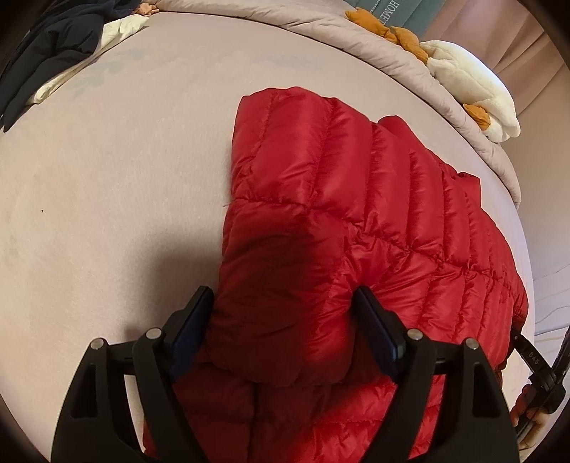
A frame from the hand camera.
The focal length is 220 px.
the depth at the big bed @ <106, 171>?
About 12.0cm.

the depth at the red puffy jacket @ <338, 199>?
About 9.5cm.

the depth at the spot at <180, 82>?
About 17.7cm.

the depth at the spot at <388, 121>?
About 19.8cm.

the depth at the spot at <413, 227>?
About 10.9cm.

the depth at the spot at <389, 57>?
About 36.0cm.

